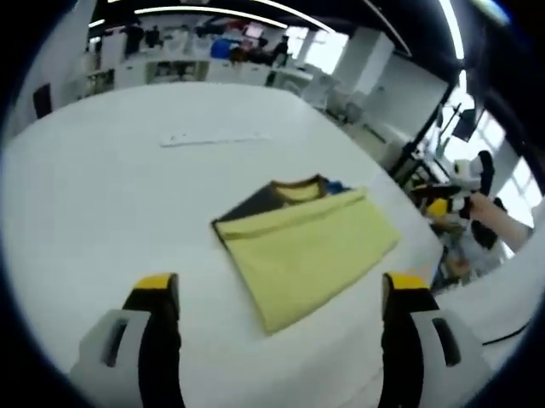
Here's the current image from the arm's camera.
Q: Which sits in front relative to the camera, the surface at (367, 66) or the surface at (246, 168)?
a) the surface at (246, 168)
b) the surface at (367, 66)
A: a) the surface at (246, 168)
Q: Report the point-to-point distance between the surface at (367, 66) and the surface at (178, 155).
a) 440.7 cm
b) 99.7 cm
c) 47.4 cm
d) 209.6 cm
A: a) 440.7 cm
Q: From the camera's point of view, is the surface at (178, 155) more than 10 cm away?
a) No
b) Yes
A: b) Yes
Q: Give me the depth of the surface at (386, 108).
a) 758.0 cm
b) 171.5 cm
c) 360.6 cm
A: c) 360.6 cm
